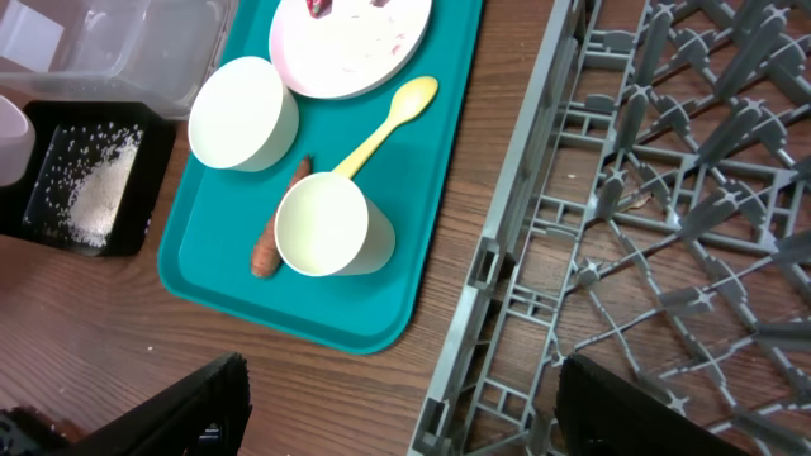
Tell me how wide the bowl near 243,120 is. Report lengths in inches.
4.5 inches or so.
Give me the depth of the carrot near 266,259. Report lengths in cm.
It's about 38.1 centimetres away.
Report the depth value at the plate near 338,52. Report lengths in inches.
It's 16.9 inches away.
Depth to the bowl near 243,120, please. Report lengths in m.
About 0.445 metres.
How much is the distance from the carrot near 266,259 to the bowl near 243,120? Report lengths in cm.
Approximately 16.5 centimetres.
